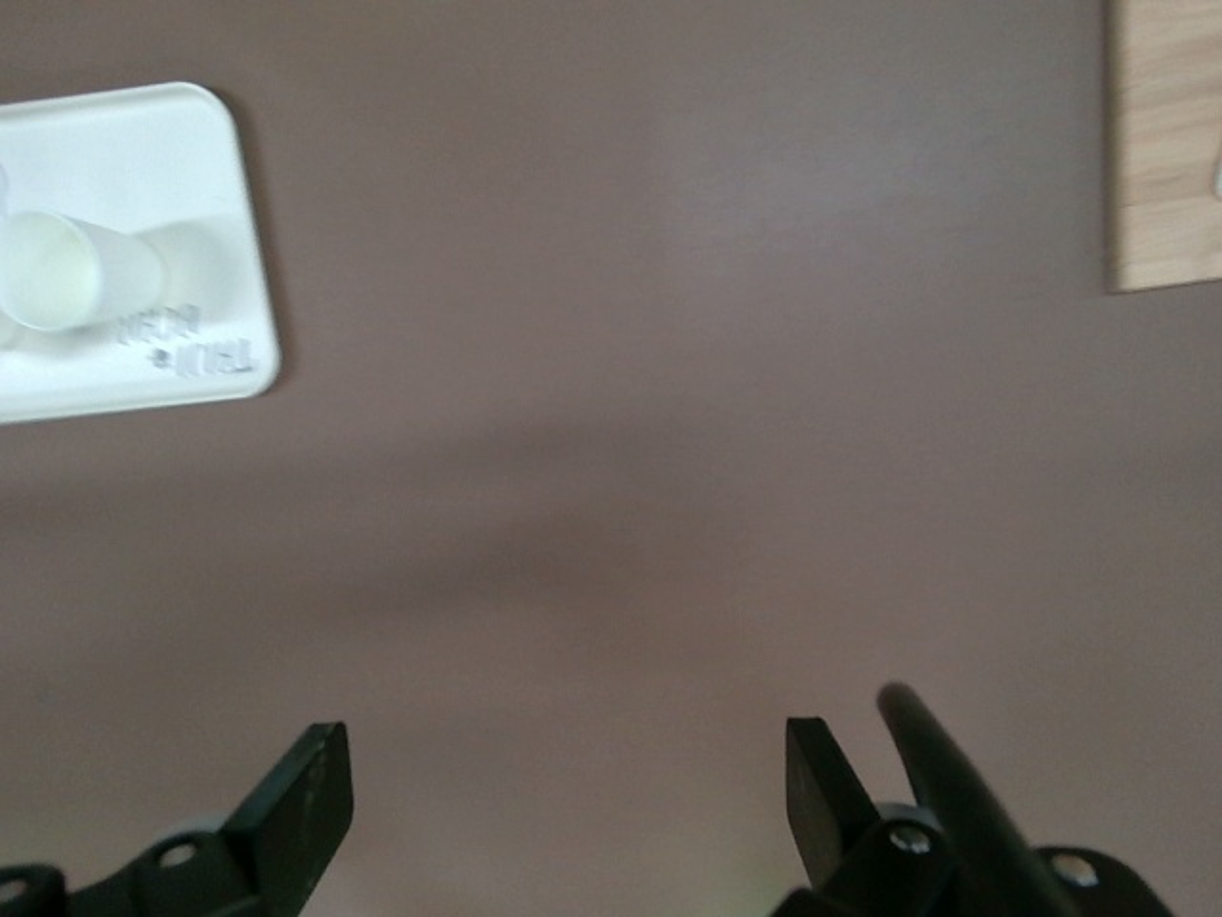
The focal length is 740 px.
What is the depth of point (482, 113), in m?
0.507
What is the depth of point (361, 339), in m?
0.546
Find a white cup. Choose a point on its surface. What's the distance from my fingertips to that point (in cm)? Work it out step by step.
Where the fingertips would meet: at (567, 730), depth: about 16.4 cm
White cup: at (69, 272), depth: about 49.7 cm
Forward = object depth - fingertip depth = 49.7 - 16.4 = 33.3 cm
Right of the fingertips: about -36.0 cm
Down from the fingertips: about -18.8 cm
Straight-line distance = sqrt(forward^2 + right^2 + down^2) = sqrt(33.3^2 + (-36.0)^2 + (-18.8)^2) = 52.5 cm
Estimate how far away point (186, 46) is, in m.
0.510
